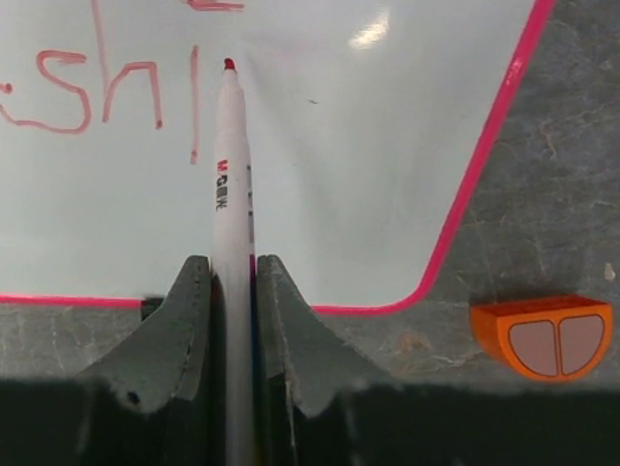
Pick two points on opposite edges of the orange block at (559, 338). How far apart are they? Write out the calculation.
Actual size ≈ 6.4 cm
Edge pixels: (483, 348), (610, 333)
Size in the image = √((610 − 483)² + (348 − 333)²) = 128 px
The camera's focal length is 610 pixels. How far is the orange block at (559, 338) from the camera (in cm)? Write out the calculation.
Distance = focal length × actual size / size in the image = 610 × 6.4 / 128 = 30.5 cm
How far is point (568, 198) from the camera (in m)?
0.344
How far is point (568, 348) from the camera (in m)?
0.311
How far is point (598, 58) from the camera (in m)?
0.346
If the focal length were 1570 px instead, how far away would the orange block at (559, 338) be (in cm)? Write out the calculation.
Distance = focal length × actual size / size in the image = 1570 × 6.4 / 128 = 78.5 cm
